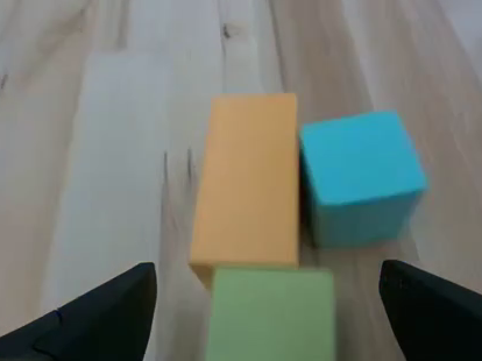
The straight-line distance between the gripper tips and the light blue bar block at <362, 164> is 42 millimetres.
According to the wrist camera, the orange block at <246, 221> sits relative to the claw's center line at 18 millimetres up.
The left-right offset of the orange block at <246, 221> with respect to the end effector is 6 millimetres to the left.
The z-distance from the camera to the green block at <271, 330> is 89 millimetres.
